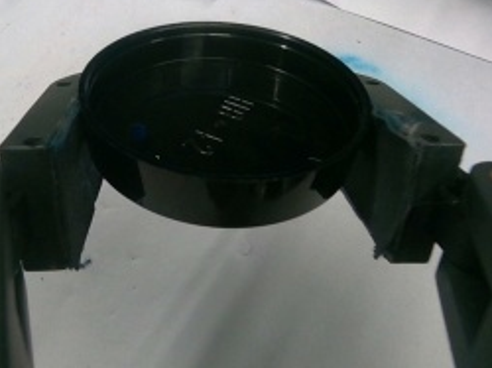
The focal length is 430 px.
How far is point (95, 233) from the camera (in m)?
0.148
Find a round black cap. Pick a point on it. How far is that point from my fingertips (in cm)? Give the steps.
Where the fingertips would meet: pixel (212, 113), depth ≈ 10.8 cm
Round black cap: pixel (223, 126), depth ≈ 10.3 cm
Forward = object depth - fingertip depth = 10.3 - 10.8 = -0.5 cm
Right of the fingertips ≈ 0.3 cm
Down from the fingertips ≈ 0.3 cm
Straight-line distance = √(forward² + right² + down²) = √((-0.5)² + 0.3² + 0.3²) = 0.7 cm
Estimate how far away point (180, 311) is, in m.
0.133
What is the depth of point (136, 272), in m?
0.140
